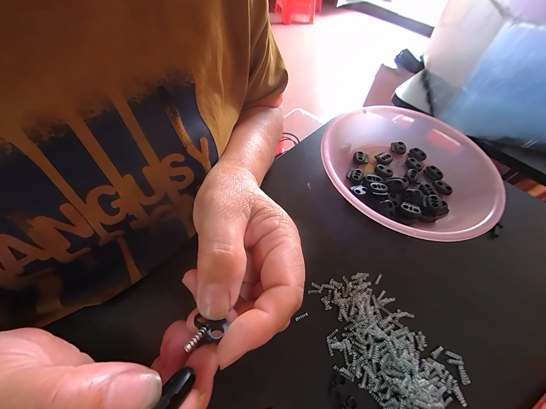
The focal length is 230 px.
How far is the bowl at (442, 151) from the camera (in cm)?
28.1
